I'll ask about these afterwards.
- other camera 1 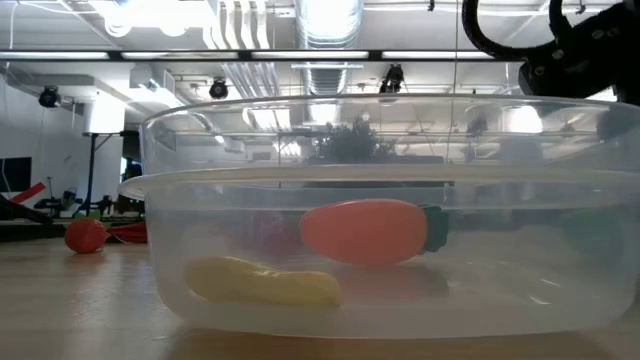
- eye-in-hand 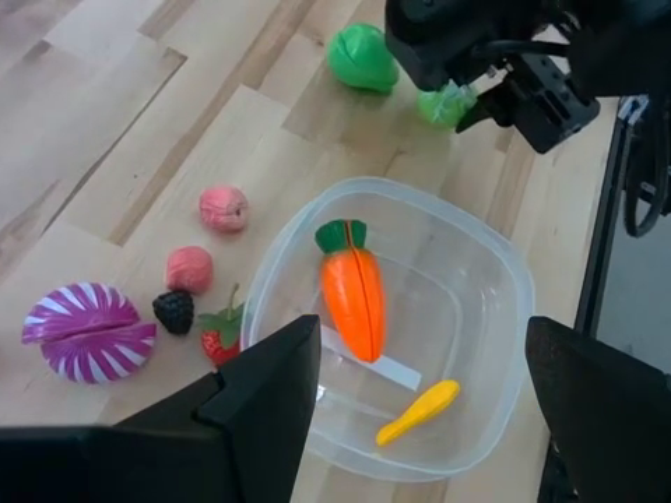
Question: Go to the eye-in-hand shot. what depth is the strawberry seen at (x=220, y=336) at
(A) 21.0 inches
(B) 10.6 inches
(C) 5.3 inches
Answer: B

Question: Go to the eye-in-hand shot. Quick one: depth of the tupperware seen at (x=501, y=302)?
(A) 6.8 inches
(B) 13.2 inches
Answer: B

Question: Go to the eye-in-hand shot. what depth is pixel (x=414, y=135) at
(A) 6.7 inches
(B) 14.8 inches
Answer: B

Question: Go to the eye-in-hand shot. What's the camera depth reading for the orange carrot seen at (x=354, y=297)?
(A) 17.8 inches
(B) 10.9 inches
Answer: B

